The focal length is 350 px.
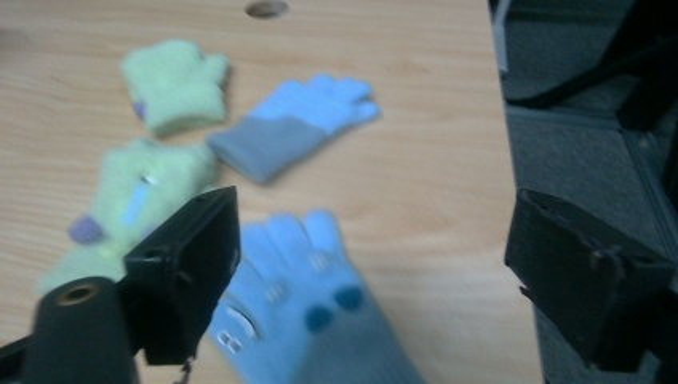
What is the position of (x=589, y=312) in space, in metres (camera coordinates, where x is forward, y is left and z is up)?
(0.065, -0.048, -0.023)

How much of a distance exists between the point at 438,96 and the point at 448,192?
10.2 cm

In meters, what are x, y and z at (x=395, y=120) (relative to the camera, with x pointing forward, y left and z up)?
(0.273, -0.045, 0.055)

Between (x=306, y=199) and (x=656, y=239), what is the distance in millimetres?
1044

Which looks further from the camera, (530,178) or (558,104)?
(558,104)

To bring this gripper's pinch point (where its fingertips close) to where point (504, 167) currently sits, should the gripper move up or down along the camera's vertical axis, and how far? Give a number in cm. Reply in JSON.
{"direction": "up", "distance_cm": 2.3}

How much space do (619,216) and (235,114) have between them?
104.4 cm

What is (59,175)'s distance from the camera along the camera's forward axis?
24.9 cm

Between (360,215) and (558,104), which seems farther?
(558,104)

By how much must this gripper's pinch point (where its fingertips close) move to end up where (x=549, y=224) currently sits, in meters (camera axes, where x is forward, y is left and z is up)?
(-0.038, -0.037, -0.001)

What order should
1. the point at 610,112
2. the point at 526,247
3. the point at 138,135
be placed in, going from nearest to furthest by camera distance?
the point at 526,247 < the point at 138,135 < the point at 610,112

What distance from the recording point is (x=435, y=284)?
7.42 inches

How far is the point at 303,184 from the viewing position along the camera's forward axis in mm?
235

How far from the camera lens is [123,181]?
0.208 meters

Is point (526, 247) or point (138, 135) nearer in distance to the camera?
point (526, 247)

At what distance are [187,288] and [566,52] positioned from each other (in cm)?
170.5

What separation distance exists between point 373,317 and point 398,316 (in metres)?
0.020

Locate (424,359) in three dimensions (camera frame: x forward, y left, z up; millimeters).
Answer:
(166, -41, -80)

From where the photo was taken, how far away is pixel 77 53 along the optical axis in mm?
354

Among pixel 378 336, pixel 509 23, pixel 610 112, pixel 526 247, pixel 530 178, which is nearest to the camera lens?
pixel 526 247

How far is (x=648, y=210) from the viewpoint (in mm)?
918

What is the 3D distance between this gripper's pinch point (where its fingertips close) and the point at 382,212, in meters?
0.109

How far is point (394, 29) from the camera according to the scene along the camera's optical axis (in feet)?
1.187

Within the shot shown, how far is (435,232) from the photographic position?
20.9 centimetres

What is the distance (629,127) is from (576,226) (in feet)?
4.465

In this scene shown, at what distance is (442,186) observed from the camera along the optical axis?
0.757 feet

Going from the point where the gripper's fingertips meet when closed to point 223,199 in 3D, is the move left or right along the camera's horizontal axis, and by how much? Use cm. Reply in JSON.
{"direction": "left", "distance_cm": 3.8}
